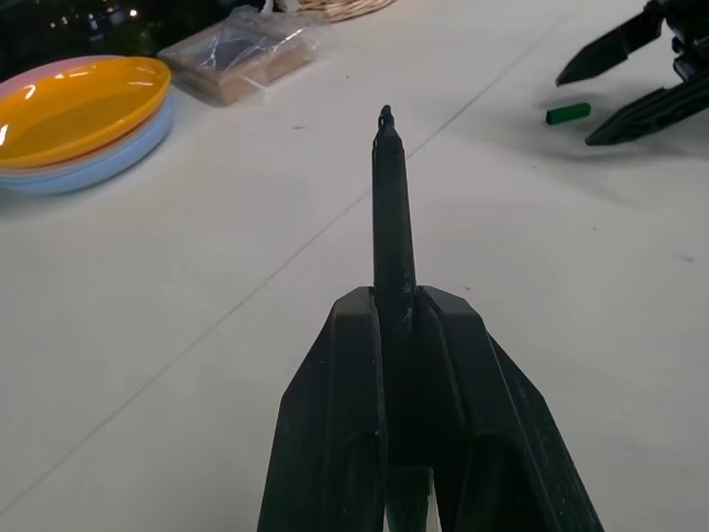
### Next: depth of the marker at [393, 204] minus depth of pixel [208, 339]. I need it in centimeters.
approx. -16.1 cm

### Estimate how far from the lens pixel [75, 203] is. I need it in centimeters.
approx. 39.3 cm

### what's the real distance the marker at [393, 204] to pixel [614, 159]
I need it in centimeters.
approx. 26.5 cm

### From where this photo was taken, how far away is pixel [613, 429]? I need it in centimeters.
approx. 18.3 cm

